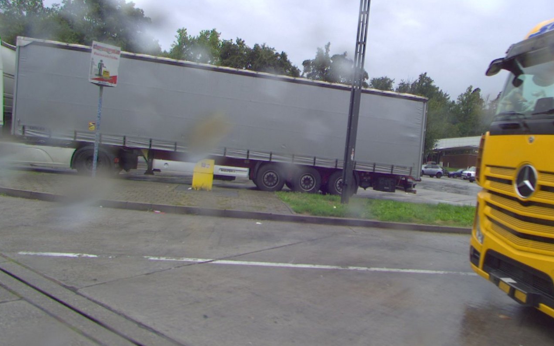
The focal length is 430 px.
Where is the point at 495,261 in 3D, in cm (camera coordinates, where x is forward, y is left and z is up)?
(499, -266, -104)

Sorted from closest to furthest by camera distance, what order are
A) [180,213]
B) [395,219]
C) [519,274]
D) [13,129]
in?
1. [519,274]
2. [180,213]
3. [395,219]
4. [13,129]

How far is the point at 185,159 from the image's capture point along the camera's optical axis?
1511 centimetres

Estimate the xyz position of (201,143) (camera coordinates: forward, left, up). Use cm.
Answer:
(1457, 247, 96)

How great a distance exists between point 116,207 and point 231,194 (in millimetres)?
3160

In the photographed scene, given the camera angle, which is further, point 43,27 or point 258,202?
point 43,27

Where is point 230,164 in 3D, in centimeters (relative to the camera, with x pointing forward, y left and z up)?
(1533, 161, 30)

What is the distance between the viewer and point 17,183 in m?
10.8

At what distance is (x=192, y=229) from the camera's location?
7.71 m

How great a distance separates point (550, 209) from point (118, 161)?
50.3 ft

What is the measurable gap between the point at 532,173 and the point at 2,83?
14672 millimetres

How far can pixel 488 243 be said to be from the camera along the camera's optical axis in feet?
16.5

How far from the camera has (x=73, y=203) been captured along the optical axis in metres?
9.39

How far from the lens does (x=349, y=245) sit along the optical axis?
758cm

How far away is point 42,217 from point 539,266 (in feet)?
25.2

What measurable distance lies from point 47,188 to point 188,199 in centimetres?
316

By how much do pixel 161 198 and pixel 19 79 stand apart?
718 centimetres

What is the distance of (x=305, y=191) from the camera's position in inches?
569

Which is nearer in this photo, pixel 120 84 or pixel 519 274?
pixel 519 274

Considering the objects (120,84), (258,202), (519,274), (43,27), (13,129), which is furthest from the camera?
(43,27)

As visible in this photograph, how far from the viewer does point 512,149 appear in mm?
4707

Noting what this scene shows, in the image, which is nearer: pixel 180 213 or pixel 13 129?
pixel 180 213

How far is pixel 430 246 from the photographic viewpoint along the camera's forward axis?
813cm
